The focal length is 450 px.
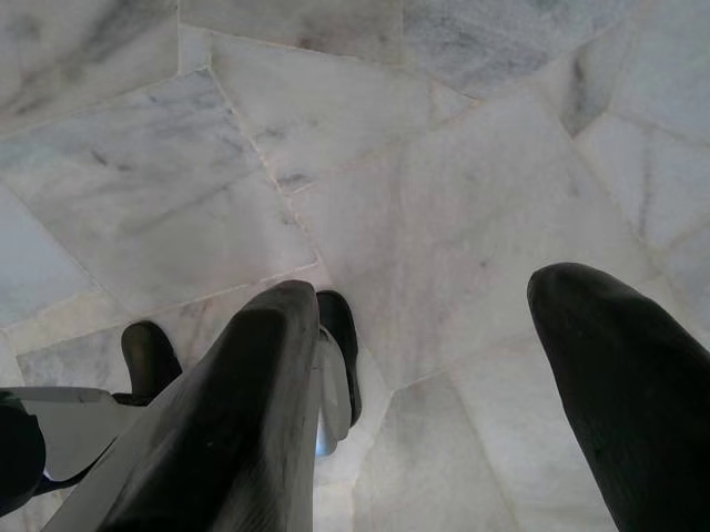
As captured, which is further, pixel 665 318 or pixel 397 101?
pixel 397 101

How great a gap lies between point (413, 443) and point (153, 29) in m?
0.688

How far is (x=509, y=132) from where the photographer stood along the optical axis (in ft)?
2.023

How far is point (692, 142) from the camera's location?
0.610 meters

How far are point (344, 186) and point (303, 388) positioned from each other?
0.561m

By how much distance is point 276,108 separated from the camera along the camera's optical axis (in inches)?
24.50

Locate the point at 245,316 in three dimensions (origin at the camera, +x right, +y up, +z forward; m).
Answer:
(-0.018, -0.010, 0.076)

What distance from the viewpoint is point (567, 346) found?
0.277 ft

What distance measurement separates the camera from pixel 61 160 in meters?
0.643

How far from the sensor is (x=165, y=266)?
64.9 cm

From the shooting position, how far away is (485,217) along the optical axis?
625mm

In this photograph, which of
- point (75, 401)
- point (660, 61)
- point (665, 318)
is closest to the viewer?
point (665, 318)

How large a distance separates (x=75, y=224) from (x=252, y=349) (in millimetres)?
704

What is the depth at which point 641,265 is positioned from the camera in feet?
2.052

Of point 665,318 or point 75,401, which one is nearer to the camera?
point 665,318

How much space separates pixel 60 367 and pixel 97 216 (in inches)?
9.35

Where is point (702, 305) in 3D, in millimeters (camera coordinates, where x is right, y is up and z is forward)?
(489, -65, 627)

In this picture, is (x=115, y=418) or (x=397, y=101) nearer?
(x=115, y=418)

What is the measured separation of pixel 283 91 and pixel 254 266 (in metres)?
0.247

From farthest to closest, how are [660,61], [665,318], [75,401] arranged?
[660,61]
[75,401]
[665,318]

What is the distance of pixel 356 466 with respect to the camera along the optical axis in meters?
0.662

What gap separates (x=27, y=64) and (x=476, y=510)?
2.972ft

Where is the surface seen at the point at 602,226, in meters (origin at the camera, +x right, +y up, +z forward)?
(0.346, 0.045, 0.623)
